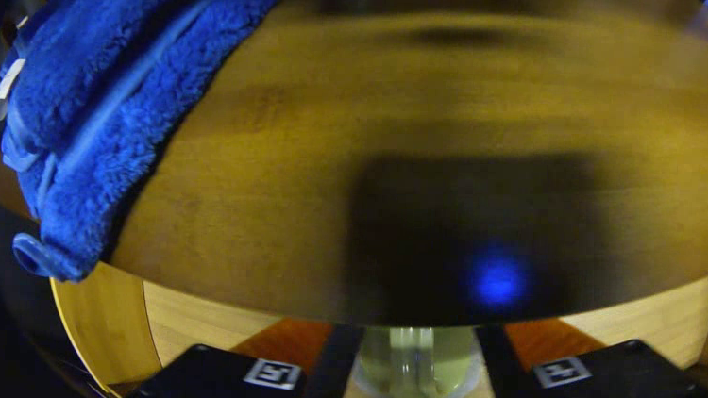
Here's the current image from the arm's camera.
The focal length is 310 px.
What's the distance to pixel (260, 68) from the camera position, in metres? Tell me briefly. Approximately 0.089 m.
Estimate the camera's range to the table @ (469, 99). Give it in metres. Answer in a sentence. It's 0.069 m away.
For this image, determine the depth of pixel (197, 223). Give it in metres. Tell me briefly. 0.078 m from the camera.
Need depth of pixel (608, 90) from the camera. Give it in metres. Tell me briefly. Looks like 0.060 m.
